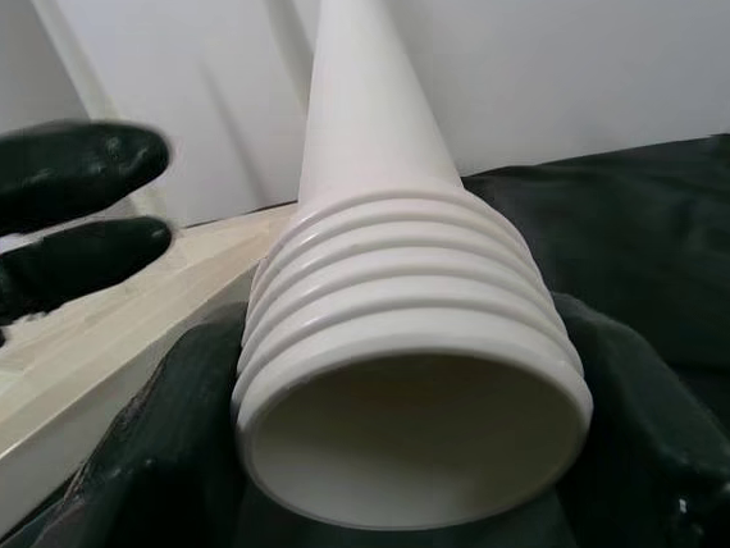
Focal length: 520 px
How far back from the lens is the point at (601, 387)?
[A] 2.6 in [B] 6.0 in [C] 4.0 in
[A] 2.6 in

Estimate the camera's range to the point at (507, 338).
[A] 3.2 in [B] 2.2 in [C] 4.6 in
[B] 2.2 in

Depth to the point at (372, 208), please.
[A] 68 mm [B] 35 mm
[A] 68 mm

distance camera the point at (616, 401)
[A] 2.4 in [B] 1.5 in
[A] 2.4 in

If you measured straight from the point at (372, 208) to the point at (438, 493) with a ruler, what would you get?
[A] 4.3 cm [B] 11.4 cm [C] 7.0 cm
[A] 4.3 cm

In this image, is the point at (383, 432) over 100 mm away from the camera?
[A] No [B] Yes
[A] No

